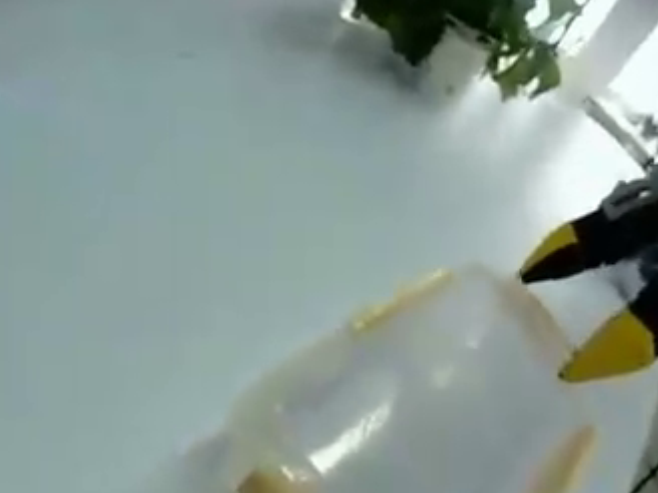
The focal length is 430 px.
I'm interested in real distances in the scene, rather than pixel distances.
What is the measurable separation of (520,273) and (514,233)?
0.197 meters

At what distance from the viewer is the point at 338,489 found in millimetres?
176

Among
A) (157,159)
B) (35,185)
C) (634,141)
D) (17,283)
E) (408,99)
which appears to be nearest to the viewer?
(17,283)

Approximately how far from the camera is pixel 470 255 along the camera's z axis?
0.356m

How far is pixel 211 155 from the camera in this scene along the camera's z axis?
1.024 feet

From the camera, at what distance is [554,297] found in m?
0.375

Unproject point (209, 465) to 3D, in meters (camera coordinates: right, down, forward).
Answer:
(-0.054, 0.094, 0.164)

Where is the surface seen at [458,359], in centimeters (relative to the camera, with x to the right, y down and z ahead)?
(8.6, 7.3, 26.5)

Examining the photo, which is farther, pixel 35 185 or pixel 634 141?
pixel 634 141

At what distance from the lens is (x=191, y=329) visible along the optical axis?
20.9 centimetres

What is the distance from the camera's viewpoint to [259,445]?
0.179 meters

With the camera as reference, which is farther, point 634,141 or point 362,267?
point 634,141

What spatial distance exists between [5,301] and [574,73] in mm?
5523

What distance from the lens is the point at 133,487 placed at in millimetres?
144

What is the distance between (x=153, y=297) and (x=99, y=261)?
0.132ft

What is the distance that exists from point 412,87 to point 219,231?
0.453 m

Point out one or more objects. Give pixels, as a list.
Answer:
- clear plastic food container (410, 423)

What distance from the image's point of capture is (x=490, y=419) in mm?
241
